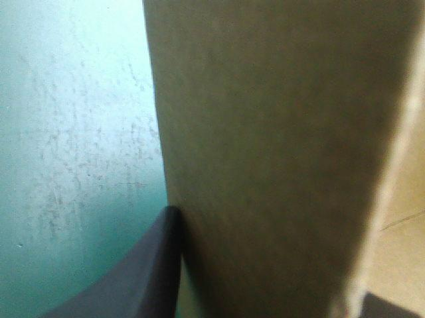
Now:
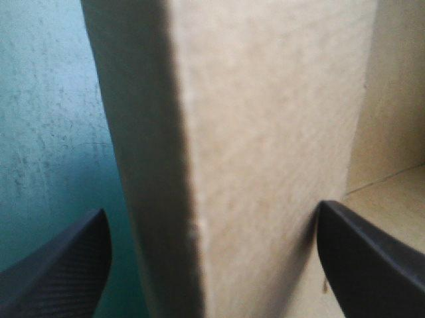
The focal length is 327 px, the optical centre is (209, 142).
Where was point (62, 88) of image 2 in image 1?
[99, 128]
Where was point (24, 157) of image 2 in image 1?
[60, 197]
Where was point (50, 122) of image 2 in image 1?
[86, 162]
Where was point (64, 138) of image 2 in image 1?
[100, 178]
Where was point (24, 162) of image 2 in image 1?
[60, 203]
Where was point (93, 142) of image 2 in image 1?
[128, 182]
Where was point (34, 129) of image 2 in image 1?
[71, 169]
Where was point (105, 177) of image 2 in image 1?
[138, 219]
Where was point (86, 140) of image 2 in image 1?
[121, 180]
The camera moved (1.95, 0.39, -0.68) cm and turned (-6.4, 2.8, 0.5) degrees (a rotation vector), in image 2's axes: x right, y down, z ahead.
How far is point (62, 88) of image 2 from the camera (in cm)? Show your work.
In image 1: (99, 128)
Lens distortion: small
Without the rotation = (99, 128) rotated by (6.4, -2.8, -0.5) degrees = (79, 92)
Disparity in x = 79 - 62 = 17 px
Pixels from centre = 79 - 209 = -130 px
Depth = (focal length × move right - pixels from centre × move ahead) / disparity = (327 × 1.95 - (-130) × (-0.68)) / 17 = (637.65 - 88.4) / 17 = 549.25 / 17 = 32.3 cm
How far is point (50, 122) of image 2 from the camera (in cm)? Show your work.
In image 1: (86, 162)
Lens distortion: small
Without the rotation = (86, 162) rotated by (6.4, -2.8, -0.5) degrees = (68, 127)
Disparity in x = 68 - 50 = 18 px
Pixels from centre = 68 - 209 = -141 px
Depth = (focal length × move right - pixels from centre × move ahead) / disparity = (327 × 1.95 - (-141) × (-0.68)) / 18 = (637.65 - 95.88) / 18 = 541.77 / 18 = 30.1 cm
